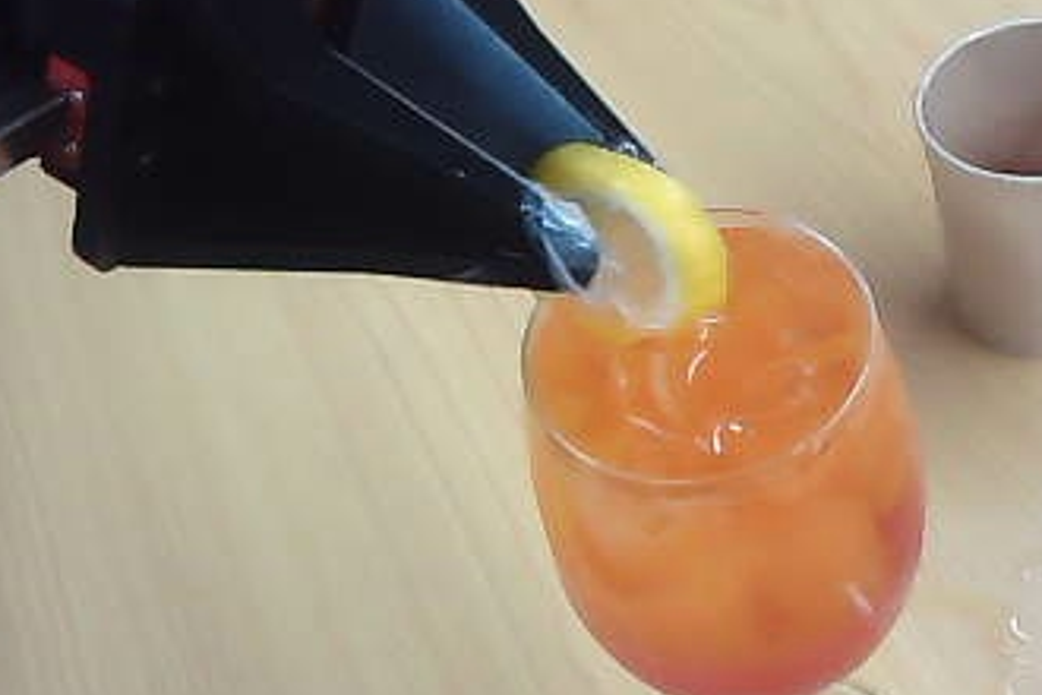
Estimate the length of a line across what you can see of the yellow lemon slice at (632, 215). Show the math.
Actual size ≈ 3.5 cm
Edges: (603, 150), (683, 325)
Size in the image = √((683 - 603)² + (325 - 150)²) = 192 px
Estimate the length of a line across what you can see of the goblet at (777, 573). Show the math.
Actual size ≈ 6.6 cm
Edges: (589, 629), (922, 531)
Size in the image = √((922 - 589)² + (629 - 531)²) = 347 px
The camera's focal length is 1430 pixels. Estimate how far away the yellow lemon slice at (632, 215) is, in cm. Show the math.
Distance from the camera = focal length · actual size / size in the image = 1430 · 3.5 / 192 = 26.1 cm
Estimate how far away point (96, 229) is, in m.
0.239
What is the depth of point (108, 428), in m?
0.544
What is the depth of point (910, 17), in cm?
62.0
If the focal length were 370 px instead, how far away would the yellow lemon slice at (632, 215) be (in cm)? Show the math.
Distance from the camera = focal length · actual size / size in the image = 370 · 3.5 / 192 = 6.7 cm
